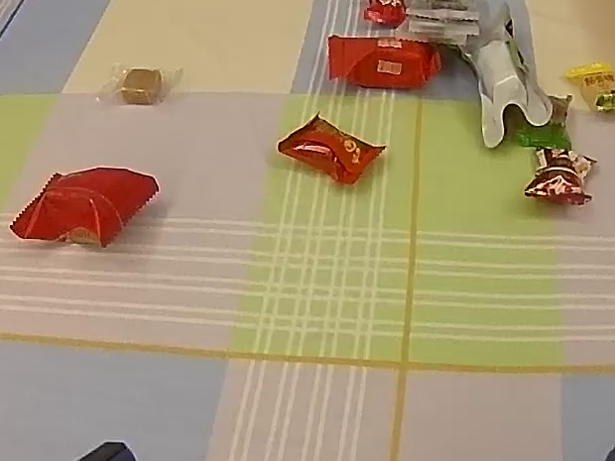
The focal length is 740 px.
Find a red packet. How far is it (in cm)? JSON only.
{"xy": [89, 205], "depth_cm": 34.0}
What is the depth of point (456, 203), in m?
0.384
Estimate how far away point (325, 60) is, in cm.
45.1
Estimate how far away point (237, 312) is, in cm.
34.3
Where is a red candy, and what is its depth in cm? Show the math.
Position in the image: (315, 143)
Endpoints: (294, 131), (366, 167)
Span in pixels = √((366 − 294)² + (167 − 131)²) = 80 px
True span ≈ 4.3 cm
Distance from the camera = focal length × true span / span in pixels = 740 × 4.3 / 80 = 39.8 cm
